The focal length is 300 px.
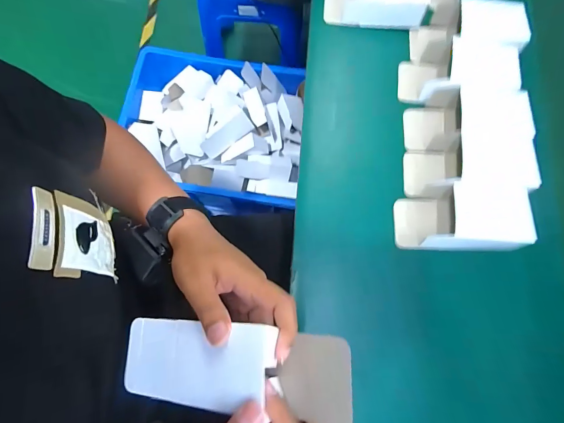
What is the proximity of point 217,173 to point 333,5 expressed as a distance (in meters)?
0.467

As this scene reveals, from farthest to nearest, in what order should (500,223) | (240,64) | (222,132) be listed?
1. (240,64)
2. (222,132)
3. (500,223)

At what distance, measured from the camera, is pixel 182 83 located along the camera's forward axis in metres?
0.870

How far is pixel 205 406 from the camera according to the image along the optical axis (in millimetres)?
233

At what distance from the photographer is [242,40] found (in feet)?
4.594

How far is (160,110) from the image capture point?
895 millimetres

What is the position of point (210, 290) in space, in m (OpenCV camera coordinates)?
(-0.059, 0.065, 0.245)

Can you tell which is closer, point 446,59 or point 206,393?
point 206,393

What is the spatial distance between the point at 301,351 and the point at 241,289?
2.83 inches

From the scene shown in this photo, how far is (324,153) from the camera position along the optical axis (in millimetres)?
420

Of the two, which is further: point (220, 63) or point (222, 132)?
point (220, 63)

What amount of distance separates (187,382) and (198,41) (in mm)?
1634

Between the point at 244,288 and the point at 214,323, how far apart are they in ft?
0.124

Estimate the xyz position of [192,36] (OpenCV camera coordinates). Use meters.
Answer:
(-0.449, -0.875, 1.493)

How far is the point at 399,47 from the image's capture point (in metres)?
0.453

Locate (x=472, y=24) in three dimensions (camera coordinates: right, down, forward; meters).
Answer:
(0.261, -0.257, 0.410)

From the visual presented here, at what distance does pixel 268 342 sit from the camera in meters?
0.228

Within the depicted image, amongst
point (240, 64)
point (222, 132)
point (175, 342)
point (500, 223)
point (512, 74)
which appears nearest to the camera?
point (175, 342)

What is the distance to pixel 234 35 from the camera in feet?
4.564

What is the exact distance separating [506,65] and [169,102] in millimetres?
802

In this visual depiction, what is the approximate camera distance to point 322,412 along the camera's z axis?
8.81 inches

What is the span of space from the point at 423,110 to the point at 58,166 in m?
0.438

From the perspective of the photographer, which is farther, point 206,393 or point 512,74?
point 512,74
